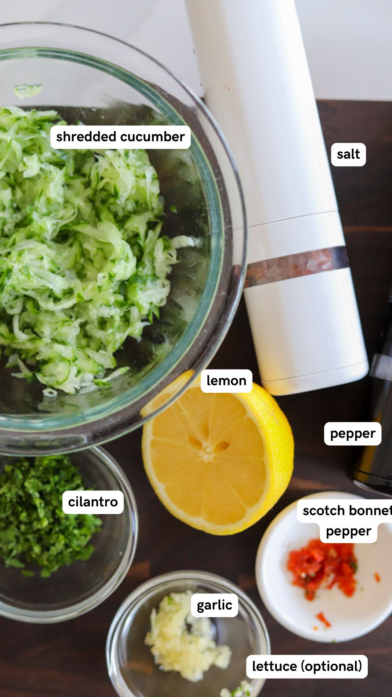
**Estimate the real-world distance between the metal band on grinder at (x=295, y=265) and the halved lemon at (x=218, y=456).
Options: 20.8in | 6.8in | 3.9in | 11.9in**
3.9in

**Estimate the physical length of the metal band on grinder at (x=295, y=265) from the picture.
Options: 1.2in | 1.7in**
1.7in

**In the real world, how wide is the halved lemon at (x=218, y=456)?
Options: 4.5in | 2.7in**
2.7in

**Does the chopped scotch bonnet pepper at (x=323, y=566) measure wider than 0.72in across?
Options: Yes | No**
Yes

